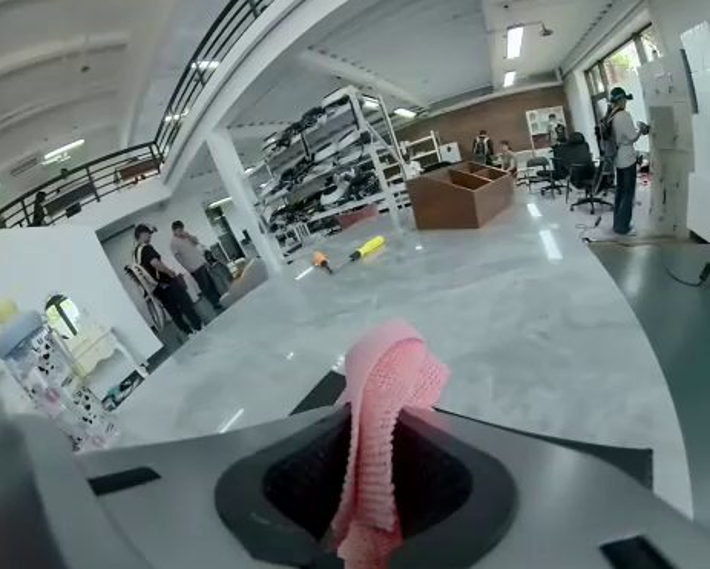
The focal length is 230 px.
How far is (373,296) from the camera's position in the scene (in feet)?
1.022

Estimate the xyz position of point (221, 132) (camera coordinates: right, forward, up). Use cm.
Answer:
(-184.8, 264.4, 208.0)

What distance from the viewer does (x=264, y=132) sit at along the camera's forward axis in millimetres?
3383

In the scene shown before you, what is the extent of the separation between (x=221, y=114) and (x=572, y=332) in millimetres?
3573

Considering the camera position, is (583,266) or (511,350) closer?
(511,350)

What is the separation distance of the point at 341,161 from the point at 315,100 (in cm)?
213.9

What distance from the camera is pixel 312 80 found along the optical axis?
2518mm

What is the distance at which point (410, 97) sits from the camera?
4.069 metres

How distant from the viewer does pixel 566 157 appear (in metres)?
2.571

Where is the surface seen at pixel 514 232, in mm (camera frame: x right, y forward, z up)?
(257, 322, 87)

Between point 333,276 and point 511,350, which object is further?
point 333,276

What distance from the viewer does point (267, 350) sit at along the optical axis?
11.39 inches

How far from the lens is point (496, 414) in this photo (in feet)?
0.369

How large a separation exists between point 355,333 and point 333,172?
2.343 m

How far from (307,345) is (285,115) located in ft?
14.268

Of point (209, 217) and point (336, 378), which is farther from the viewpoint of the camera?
point (209, 217)

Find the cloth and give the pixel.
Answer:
(385, 396)

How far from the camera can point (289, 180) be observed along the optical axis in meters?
2.530
